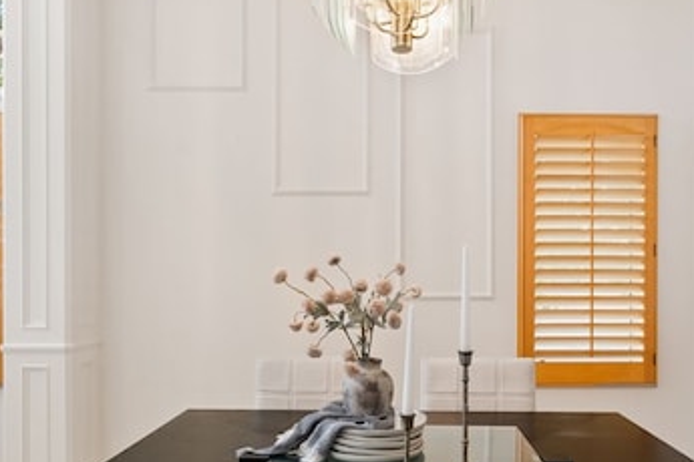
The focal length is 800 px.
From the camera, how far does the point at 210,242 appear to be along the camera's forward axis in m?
4.04

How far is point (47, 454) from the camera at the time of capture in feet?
12.2

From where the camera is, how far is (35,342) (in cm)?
374

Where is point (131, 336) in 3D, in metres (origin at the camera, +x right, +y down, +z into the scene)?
(-1.06, 0.53, 4.04)

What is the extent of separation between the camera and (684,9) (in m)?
3.95

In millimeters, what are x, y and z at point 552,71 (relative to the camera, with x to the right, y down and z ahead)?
(1025, -791, 3972)

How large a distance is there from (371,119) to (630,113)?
1290 mm

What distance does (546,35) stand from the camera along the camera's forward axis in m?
4.00

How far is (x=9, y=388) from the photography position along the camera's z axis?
12.3 ft

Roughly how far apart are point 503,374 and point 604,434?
0.63 m

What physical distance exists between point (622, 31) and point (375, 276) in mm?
1736

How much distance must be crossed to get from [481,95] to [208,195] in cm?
144

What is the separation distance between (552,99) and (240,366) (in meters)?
2.04

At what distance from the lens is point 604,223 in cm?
386

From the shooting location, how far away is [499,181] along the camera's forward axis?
12.9ft

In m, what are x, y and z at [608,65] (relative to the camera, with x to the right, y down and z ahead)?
(1.31, -0.82, 3.96)

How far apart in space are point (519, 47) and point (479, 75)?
9.7 inches

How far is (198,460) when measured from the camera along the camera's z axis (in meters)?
2.01
